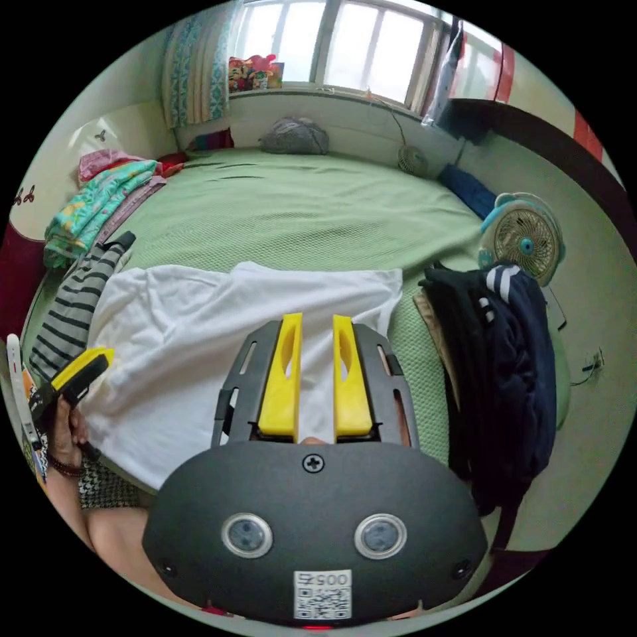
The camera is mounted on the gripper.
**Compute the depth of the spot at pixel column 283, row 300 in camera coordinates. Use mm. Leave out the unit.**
237

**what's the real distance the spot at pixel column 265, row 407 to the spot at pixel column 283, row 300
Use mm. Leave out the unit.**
184

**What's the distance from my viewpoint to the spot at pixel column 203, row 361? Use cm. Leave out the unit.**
19.7

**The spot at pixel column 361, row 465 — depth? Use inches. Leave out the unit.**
1.7

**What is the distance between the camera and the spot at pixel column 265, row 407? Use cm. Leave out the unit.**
6.5

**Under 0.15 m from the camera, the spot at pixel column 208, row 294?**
no

